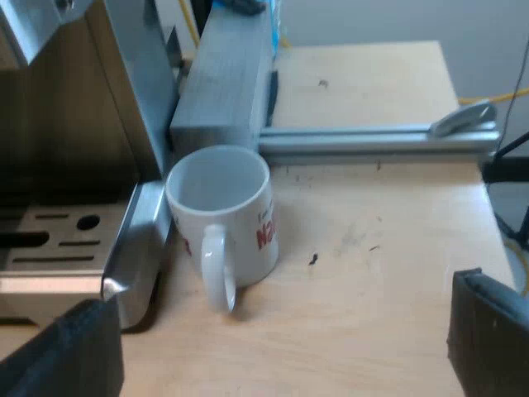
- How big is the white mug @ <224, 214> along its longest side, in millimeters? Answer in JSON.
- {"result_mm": 120}
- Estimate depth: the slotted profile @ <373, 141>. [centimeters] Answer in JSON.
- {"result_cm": 52.0}
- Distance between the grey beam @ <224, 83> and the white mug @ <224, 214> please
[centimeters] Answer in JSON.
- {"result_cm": 21.0}
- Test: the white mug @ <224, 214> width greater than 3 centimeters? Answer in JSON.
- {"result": true}
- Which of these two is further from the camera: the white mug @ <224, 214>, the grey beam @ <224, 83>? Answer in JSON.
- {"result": "grey beam"}
